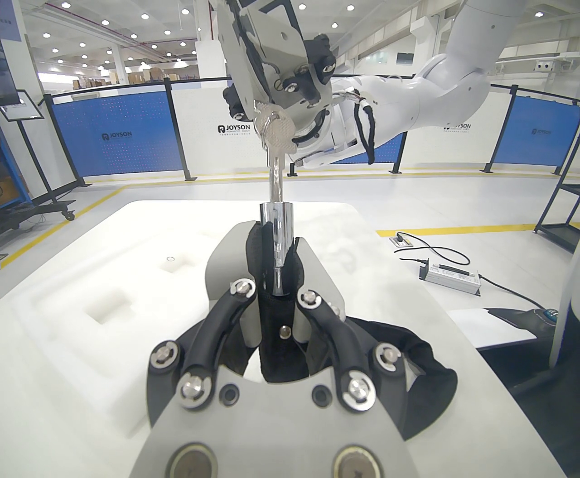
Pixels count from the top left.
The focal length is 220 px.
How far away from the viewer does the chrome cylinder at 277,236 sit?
It's roughly 0.11 meters from the lens.

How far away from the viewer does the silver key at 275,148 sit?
It's roughly 0.11 meters from the lens.

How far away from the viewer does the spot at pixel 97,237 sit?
It's roughly 0.40 meters from the lens.

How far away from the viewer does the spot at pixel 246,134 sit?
It's roughly 2.71 meters from the lens.

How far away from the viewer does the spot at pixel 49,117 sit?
It's roughly 2.40 meters from the lens.

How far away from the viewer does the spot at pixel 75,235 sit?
It's roughly 1.69 meters from the lens.

